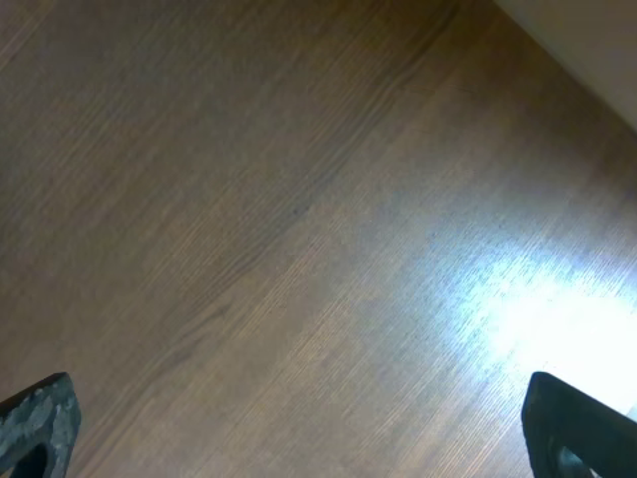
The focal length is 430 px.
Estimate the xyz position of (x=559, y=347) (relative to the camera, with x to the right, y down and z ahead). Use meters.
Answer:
(0.235, 0.106, 0.427)

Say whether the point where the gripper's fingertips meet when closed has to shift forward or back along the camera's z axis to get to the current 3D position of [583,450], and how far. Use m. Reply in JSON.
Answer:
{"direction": "back", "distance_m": 0.018}

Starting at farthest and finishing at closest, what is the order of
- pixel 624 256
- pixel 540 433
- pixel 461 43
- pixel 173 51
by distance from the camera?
1. pixel 624 256
2. pixel 461 43
3. pixel 173 51
4. pixel 540 433

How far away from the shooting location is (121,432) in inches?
14.70

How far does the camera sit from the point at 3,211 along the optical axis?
1.163 feet

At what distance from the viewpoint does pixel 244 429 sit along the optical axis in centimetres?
38.8

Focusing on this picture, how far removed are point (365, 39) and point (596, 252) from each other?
11.97 inches

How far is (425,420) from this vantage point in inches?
16.19

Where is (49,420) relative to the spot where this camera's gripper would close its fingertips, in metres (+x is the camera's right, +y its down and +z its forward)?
(-0.049, 0.001, -0.013)

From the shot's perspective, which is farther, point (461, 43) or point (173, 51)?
point (461, 43)

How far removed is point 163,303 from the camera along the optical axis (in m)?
0.375

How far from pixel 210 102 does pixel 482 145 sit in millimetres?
254

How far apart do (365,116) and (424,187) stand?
0.279 ft

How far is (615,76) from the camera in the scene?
39.1cm

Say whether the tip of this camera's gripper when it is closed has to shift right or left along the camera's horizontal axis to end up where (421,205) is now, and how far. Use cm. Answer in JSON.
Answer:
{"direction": "right", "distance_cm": 9.8}

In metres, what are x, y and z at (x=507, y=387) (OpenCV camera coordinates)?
(0.182, 0.143, 0.421)

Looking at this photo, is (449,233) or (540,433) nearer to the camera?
(540,433)

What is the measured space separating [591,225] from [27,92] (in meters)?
0.531

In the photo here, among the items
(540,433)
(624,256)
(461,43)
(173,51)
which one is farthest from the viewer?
(624,256)

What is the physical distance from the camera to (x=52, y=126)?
0.357 metres

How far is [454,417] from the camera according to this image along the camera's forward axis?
0.415 m

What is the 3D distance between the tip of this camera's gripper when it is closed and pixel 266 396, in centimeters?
31.8

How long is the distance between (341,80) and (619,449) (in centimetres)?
36.7

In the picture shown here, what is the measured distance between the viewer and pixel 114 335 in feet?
1.214

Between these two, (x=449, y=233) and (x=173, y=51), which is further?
(x=449, y=233)

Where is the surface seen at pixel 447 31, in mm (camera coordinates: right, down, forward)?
(120, -193, 401)

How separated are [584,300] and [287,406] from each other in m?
0.306
